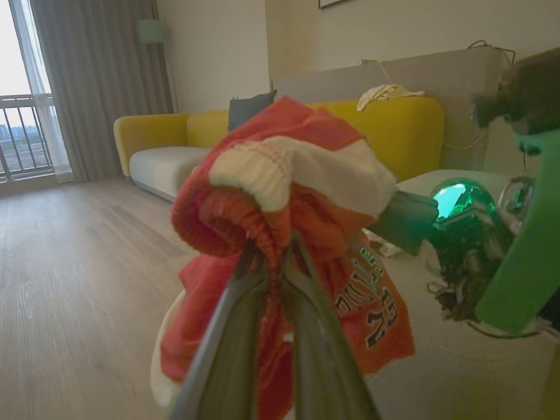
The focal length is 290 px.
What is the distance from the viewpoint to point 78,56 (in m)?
2.797

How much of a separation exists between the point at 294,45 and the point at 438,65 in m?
1.390

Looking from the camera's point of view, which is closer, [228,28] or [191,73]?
[228,28]

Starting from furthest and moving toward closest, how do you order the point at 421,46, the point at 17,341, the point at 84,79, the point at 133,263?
the point at 84,79 → the point at 421,46 → the point at 133,263 → the point at 17,341

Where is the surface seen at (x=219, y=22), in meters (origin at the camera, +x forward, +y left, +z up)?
(2.578, 0.567, 1.739)

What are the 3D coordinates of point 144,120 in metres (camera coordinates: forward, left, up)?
(2.595, 1.244, 0.821)

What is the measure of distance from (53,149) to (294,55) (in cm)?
259.2

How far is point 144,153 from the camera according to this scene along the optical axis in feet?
7.848

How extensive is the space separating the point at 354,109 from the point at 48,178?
3.089 metres

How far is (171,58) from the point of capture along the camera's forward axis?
3328mm

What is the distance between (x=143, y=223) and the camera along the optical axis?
5.847 feet

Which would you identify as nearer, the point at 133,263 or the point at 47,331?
the point at 47,331

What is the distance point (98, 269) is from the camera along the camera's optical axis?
4.228 feet

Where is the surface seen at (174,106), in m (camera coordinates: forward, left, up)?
(3.574, 1.338, 1.308)

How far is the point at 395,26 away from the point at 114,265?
214.1cm

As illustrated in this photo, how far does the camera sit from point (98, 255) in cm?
140.9

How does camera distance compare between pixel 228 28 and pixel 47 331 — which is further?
pixel 228 28

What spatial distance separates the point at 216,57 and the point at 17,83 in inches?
75.75

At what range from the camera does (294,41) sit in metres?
2.382

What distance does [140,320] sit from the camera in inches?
37.80

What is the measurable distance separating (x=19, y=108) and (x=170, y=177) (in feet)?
6.843

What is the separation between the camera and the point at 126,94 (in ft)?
10.430

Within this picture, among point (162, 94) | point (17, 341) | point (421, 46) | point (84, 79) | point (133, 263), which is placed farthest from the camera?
point (162, 94)
